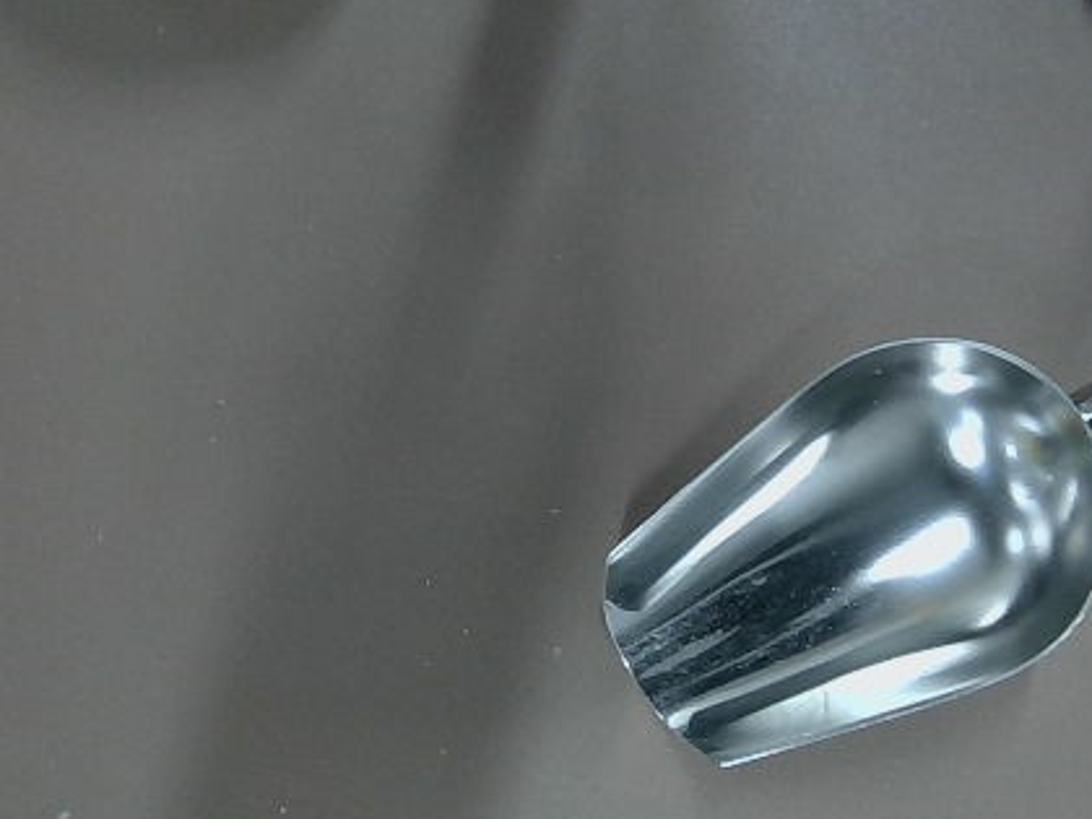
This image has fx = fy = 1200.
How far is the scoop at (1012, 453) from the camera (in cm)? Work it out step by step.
Real size ≈ 8.5 cm
Edge pixels: (974, 345), (1073, 627)
Size in pixels = sqrt((1073 - 974)^2 + (627 - 345)^2) = 299 px
Depth = focal length * real size / size in pixels = 1200 * 8.5 / 299 = 34.1 cm
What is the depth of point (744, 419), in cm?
36.8
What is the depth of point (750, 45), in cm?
37.1
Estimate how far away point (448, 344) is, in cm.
36.6
